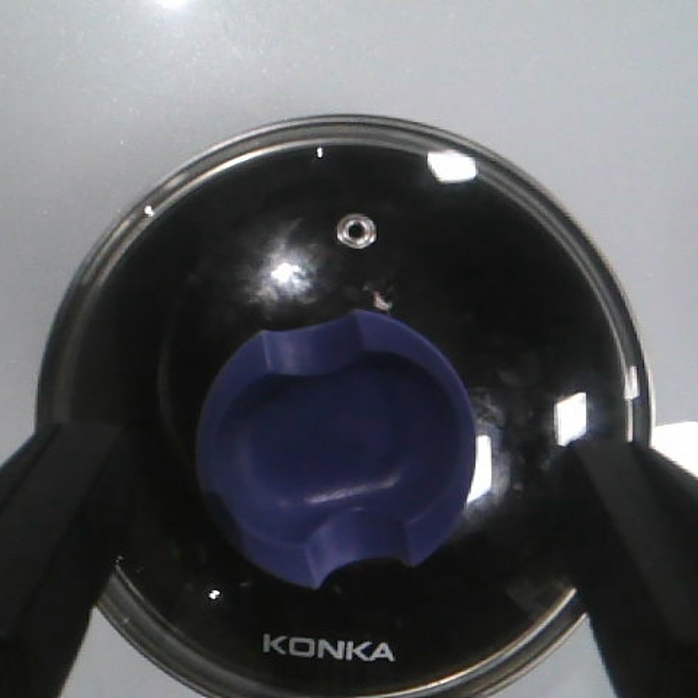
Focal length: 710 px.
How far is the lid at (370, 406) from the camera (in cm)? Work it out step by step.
Actual span ≈ 16.9 cm
Edges: (39, 406), (649, 406)
Span in the image = 649 - 39 = 610 px
Distance from the camera = focal length * actual span / span in the image = 710 * 16.9 / 610 = 19.7 cm
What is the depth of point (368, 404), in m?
0.158
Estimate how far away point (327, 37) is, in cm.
28.9
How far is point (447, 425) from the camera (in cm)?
15.3
